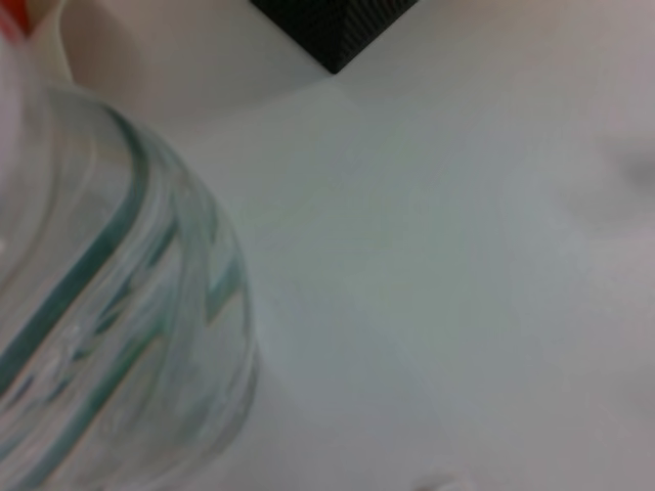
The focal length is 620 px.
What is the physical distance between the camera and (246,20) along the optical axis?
0.238m

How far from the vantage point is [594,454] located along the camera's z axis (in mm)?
199

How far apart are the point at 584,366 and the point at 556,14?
139 mm

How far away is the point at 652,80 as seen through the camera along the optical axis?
0.801 feet

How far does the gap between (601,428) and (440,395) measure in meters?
0.053

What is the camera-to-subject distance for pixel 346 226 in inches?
8.50

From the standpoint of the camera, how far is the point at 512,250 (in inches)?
8.58

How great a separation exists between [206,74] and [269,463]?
138 mm

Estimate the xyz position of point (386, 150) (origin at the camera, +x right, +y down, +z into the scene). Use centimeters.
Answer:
(2.4, -3.6, 22.6)

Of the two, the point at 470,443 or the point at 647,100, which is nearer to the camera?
the point at 470,443

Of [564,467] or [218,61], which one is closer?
[564,467]

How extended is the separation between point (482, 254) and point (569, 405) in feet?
0.184

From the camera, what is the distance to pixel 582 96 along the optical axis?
23.9 centimetres

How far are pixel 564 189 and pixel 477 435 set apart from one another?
0.307 ft

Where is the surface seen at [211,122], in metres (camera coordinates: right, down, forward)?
(-0.039, -0.045, 0.224)

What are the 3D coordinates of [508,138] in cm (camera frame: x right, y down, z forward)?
(6.9, -4.1, 23.1)

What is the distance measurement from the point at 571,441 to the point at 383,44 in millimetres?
155

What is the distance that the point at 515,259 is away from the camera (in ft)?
0.712

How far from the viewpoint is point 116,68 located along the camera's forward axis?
0.227m

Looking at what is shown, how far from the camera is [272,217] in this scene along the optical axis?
0.215 meters

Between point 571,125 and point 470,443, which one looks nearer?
point 470,443
